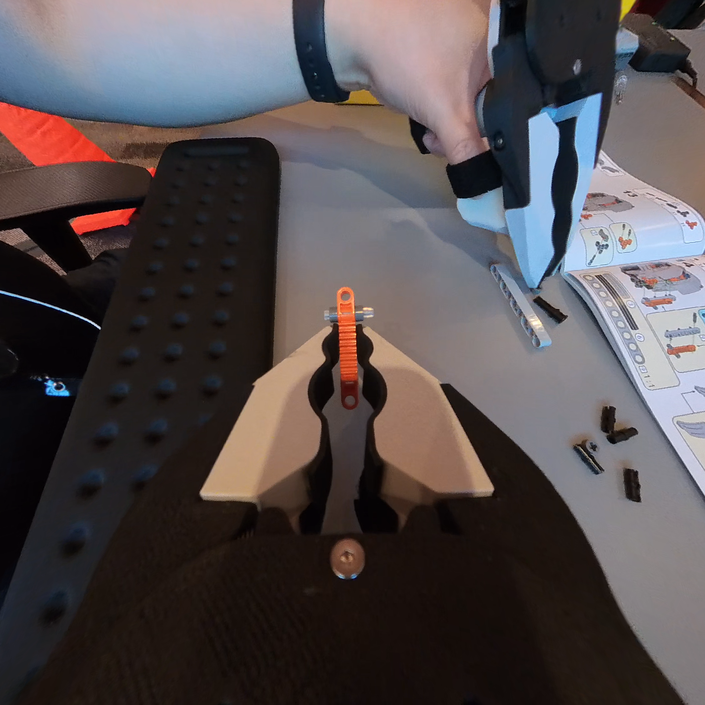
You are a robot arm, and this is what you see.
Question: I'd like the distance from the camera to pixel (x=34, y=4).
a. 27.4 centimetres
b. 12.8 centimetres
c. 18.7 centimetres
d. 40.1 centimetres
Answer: c

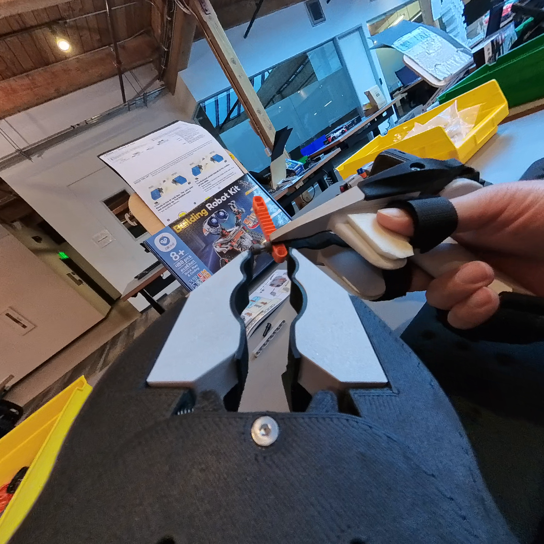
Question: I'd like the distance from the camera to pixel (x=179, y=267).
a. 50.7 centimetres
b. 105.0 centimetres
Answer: a

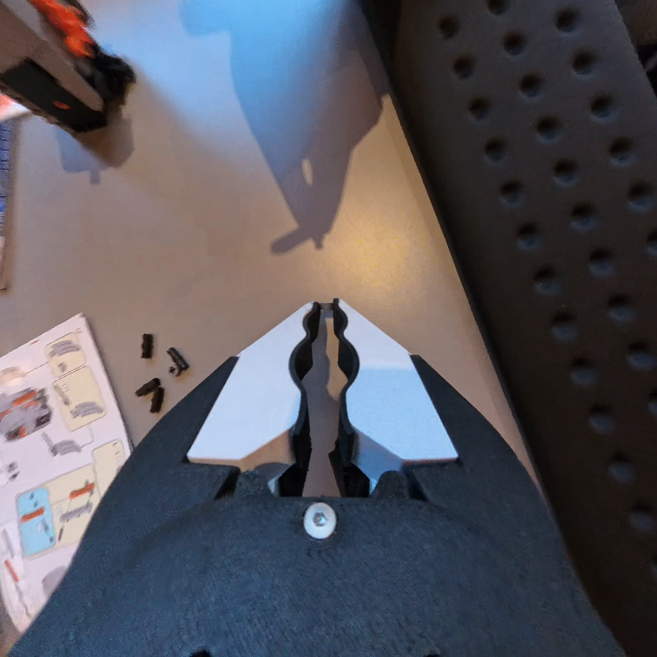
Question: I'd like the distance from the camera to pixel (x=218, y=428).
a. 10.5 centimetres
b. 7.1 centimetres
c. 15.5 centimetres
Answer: b

